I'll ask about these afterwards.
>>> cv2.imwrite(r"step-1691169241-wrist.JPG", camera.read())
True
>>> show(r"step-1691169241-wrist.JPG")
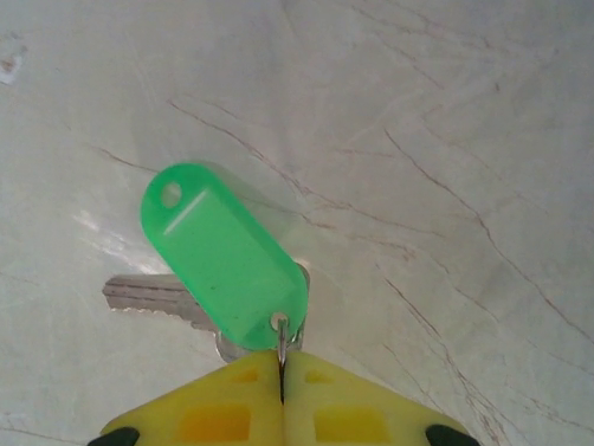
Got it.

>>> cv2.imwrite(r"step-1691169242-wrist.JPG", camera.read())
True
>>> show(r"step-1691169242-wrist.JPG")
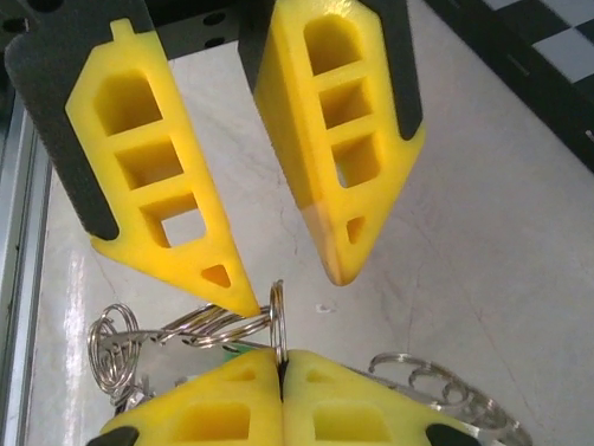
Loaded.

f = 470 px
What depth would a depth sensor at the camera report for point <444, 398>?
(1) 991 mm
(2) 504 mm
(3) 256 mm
(3)

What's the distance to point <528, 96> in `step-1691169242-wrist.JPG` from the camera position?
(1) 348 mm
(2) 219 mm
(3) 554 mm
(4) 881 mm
(1)

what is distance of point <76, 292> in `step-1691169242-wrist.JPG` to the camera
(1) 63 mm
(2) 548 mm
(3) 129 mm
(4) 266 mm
(4)

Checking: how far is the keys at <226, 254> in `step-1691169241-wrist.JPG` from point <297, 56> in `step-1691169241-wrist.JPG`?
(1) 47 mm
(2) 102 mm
(1)

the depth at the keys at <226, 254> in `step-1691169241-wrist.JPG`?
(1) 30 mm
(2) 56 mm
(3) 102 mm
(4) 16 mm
(3)

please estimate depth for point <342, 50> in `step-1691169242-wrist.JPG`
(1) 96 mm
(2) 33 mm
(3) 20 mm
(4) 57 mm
(1)

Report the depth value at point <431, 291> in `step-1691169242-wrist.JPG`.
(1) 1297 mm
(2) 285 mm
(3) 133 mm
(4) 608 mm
(2)

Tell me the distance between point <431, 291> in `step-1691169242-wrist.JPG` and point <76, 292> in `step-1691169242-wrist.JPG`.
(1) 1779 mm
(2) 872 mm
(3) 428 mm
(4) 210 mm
(4)

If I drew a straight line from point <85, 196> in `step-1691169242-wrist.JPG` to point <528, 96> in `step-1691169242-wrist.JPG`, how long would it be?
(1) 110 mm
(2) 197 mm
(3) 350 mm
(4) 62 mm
(3)

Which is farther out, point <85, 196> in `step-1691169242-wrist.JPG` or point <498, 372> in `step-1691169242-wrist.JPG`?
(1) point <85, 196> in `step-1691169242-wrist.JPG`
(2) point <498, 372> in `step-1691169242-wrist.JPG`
(2)

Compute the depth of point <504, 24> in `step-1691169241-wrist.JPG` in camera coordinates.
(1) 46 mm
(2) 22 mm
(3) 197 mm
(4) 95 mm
(4)

